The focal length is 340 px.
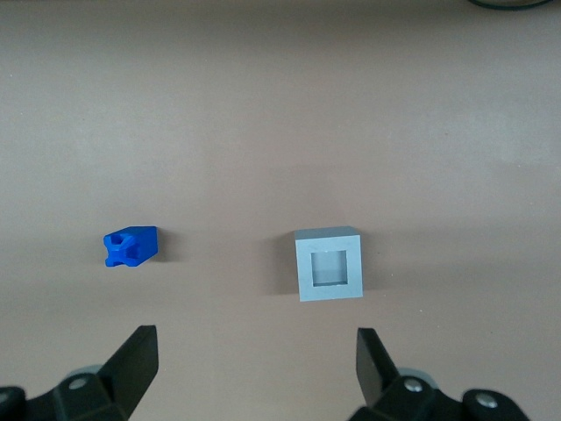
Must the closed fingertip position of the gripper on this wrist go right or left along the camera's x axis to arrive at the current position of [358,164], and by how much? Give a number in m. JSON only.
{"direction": "right", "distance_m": 0.127}

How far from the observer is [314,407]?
0.583m

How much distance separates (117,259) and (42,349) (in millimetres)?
272

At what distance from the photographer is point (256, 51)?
1.689ft

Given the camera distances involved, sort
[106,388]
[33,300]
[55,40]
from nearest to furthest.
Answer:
[106,388], [55,40], [33,300]

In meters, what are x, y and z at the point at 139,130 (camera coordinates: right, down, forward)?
(-0.228, -0.127, 0.529)

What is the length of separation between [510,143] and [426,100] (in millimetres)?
152

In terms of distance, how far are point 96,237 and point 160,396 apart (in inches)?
11.60

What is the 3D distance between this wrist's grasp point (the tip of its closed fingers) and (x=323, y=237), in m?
0.331

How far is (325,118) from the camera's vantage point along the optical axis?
527 mm

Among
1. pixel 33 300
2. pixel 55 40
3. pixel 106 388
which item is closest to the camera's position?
pixel 106 388

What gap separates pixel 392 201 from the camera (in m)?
0.542

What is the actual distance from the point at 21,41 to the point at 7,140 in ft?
0.503

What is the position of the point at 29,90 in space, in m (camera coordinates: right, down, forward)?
(-0.398, -0.188, 0.522)

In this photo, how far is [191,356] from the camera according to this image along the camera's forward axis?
573 millimetres

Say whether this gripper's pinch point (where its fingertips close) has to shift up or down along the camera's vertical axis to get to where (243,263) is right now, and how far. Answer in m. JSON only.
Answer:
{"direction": "down", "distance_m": 0.033}

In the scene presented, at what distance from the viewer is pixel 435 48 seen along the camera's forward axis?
514mm

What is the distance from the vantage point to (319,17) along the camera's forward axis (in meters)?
0.509

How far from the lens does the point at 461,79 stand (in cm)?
51.9

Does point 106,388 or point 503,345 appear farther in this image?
point 503,345

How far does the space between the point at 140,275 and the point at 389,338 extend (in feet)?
1.409

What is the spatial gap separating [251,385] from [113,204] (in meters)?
0.382

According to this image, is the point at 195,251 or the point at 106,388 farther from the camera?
the point at 195,251

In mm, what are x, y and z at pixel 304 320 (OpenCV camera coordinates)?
(34, 184, 565)

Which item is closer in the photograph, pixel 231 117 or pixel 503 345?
pixel 231 117

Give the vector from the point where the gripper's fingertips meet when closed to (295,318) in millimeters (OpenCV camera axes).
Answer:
(29, 127, 410)

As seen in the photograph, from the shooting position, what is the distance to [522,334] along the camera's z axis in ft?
1.861
